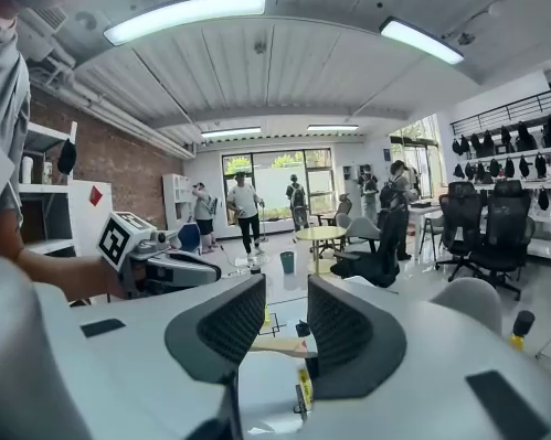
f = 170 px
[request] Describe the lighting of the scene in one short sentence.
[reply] The room is brightly lit by ceiling lights and daylight from the windows.
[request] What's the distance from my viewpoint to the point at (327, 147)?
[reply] 4.26 metres
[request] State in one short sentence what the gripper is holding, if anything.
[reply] The gripper's jaws are apart and don't appear to be holding anything.
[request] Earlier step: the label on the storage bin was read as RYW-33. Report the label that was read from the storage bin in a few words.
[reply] Label RYW-33
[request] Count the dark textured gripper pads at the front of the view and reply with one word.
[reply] Two
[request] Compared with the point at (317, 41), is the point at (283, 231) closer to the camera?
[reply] Nope
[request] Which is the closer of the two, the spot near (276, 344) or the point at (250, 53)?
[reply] The spot near (276, 344)
